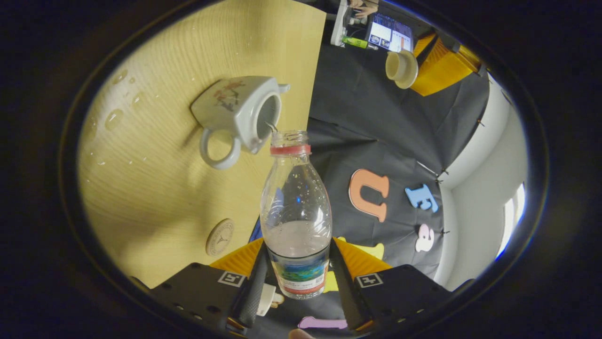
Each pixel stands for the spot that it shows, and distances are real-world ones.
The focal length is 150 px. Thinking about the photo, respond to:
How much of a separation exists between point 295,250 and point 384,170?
3.488 ft

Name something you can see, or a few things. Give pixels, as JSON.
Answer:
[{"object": "round coaster", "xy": [219, 237]}, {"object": "clear water bottle", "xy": [295, 207]}, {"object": "teapot lid", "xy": [401, 69]}, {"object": "thin trickle", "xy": [271, 126]}, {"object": "wooden table", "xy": [155, 188]}, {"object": "white teapot", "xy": [237, 110]}]

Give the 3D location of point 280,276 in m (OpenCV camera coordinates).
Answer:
(-0.021, 0.113, 0.112)

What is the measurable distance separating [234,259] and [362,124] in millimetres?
1162

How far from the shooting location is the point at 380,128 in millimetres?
989

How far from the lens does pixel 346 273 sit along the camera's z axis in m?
0.08

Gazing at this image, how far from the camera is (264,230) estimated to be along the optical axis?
109mm

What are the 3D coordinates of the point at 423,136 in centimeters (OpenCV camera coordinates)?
(96.5, -33.6, 88.6)

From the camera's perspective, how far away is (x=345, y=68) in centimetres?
73.7

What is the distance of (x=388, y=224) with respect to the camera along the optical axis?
29.94 inches

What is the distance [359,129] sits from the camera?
1064 millimetres

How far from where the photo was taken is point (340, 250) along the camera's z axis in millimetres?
108

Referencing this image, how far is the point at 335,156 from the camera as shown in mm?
931

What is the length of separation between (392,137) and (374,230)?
808 mm

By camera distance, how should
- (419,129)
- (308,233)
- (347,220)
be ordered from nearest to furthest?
(308,233), (347,220), (419,129)

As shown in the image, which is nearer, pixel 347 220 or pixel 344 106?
pixel 347 220

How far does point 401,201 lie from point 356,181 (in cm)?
40.7
